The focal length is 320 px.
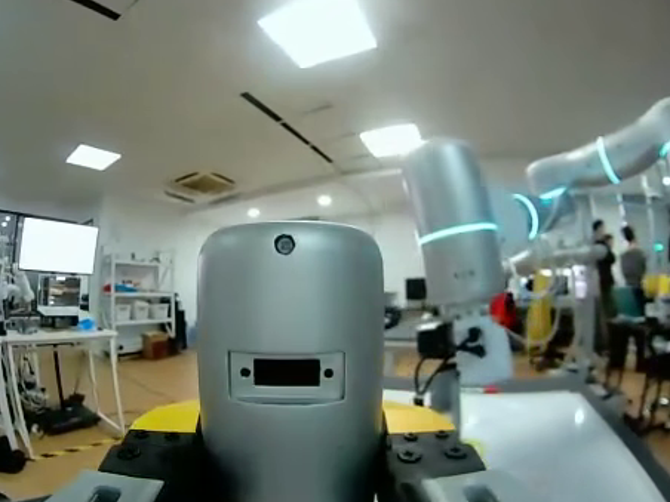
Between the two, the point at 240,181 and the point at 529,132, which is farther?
the point at 240,181

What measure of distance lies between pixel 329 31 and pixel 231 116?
4.638 ft

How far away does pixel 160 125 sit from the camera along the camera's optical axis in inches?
102.12

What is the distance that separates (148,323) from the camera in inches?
164.77

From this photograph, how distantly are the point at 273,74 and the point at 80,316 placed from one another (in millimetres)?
2275

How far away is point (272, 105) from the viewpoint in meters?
2.60

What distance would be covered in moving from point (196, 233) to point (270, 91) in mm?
3589

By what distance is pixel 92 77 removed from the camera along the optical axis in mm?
1655

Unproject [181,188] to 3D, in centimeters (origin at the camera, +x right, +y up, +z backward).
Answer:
(-228.5, 97.3, -427.7)

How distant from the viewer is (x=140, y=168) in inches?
133.03

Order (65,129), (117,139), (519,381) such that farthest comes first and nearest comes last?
(117,139)
(65,129)
(519,381)

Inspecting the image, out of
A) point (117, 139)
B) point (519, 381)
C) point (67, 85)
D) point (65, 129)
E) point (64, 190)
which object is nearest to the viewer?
point (519, 381)

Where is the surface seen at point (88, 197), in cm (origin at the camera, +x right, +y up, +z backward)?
(-396.8, 95.2, -391.2)

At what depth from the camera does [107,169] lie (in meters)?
3.20

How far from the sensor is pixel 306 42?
5.695 ft

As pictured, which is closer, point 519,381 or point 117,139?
point 519,381

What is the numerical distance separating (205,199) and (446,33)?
4.39 m

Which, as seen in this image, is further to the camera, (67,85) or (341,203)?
(341,203)

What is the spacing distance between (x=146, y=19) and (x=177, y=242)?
13.518 ft

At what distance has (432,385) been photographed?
0.33 metres

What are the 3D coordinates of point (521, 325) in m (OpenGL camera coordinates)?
(2.378, -0.883, -3.396)

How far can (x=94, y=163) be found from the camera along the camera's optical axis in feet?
9.57

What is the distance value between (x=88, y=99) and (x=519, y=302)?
5.28 meters
